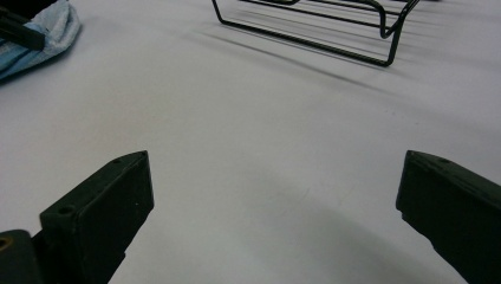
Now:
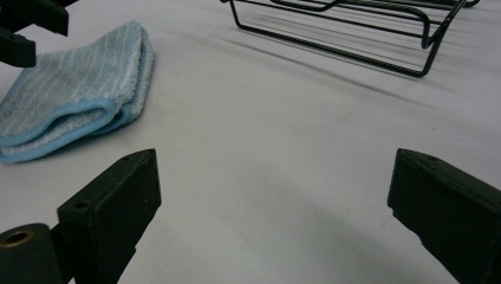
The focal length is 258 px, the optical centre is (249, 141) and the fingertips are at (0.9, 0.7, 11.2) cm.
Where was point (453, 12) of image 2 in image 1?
[410, 3]
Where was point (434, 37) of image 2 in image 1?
[393, 27]
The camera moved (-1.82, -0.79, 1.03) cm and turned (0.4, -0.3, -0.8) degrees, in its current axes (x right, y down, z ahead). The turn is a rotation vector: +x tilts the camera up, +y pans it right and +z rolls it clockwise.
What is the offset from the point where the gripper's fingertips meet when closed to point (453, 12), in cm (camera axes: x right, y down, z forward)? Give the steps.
Match in image 1: (410, 3)
Lens distortion: small
Without the rotation = (410, 3) rotated by (-0.4, 0.3, 0.8) degrees = (413, 7)
Shift in x = 413 − 453 = -40 px
Pixels from centre = 413 − 249 = 164 px
Depth = (focal length × move right − pixels from centre × move ahead) / shift = (258 × (-1.82) − 164 × 1.03) / (-40) = (-469.56 − 168.92) / (-40) = -638.48 / (-40) = 16.0 cm
Right of the camera = (x − centre x) × depth / focal length = (453 − 249) × 16.0 / 258 = 12.7 cm
Down from the camera = (y − centre y) × depth / focal length = (12 − 141) × 16.0 / 258 = -8.0 cm
Offset = (right, down, depth) − fingertips = (12.7, -8.0, 16.0) − (0.9, 0.7, 11.2) = (11.8, -8.7, 4.8) cm
If I closed now, would that point be between the fingertips? no
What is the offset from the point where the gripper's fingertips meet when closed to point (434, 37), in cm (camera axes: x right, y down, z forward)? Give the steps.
Match in image 1: (393, 27)
Lens distortion: small
Without the rotation = (393, 27) rotated by (-0.4, 0.3, 0.8) degrees = (396, 31)
Shift in x = 396 − 434 = -38 px
Pixels from centre = 396 − 249 = 147 px
Depth = (focal length × move right − pixels from centre × move ahead) / shift = (258 × (-1.82) − 147 × 1.03) / (-38) = (-469.56 − 151.41) / (-38) = -620.97 / (-38) = 16.3 cm
Right of the camera ≈ 11.8 cm
Down from the camera ≈ -6.7 cm
Offset = (right, down, depth) − fingertips = (11.8, -6.7, 16.3) − (0.9, 0.7, 11.2) = (10.9, -7.4, 5.1) cm
If I closed now, would that point be between the fingertips? no
